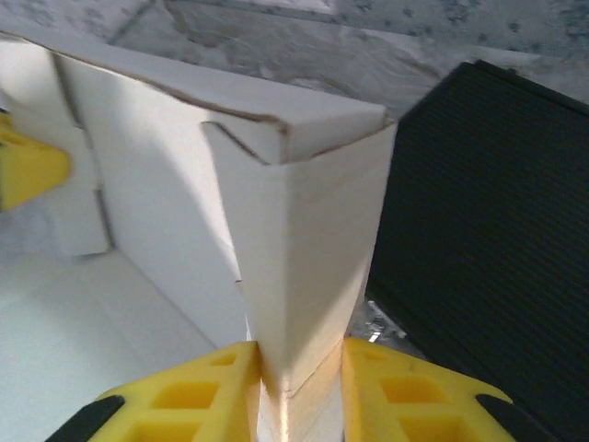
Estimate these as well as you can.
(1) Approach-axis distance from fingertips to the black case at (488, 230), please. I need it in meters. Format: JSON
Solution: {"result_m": 0.138}
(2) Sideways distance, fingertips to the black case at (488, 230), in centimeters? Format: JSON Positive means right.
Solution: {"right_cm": 12.5}
